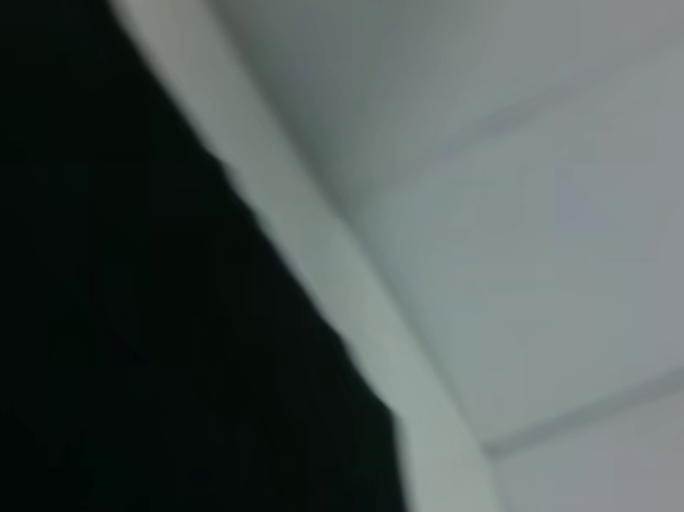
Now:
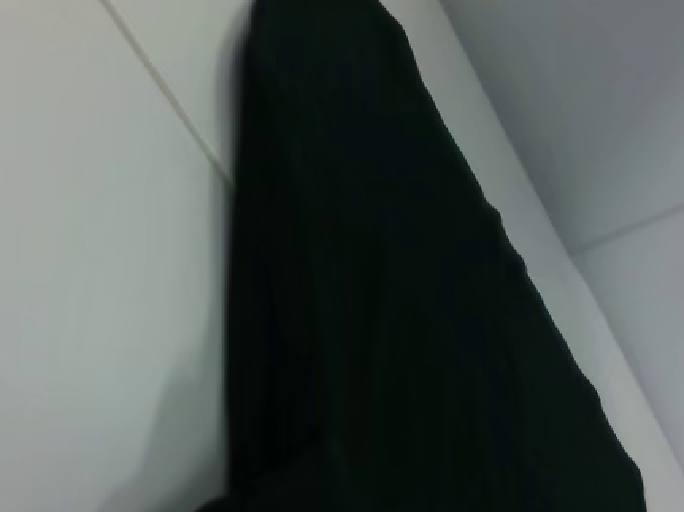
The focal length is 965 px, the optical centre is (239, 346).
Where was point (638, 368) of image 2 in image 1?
[409, 311]
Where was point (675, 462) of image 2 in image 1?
[450, 400]
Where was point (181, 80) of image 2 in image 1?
out of view
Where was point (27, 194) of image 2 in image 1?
out of view
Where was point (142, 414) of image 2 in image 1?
out of view
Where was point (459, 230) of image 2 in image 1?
[165, 178]
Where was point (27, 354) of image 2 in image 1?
out of view
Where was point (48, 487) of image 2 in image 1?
out of view
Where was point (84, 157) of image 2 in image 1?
out of view
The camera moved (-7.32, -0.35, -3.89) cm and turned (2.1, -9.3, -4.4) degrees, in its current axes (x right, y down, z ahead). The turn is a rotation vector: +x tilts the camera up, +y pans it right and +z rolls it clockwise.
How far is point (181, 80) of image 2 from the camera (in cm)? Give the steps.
Same point in image 1: out of view, so can't triangulate
Depth by eye: about 30.4 cm
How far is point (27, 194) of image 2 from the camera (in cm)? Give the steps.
Same point in image 1: out of view, so can't triangulate
Depth by eye: about 21.2 cm
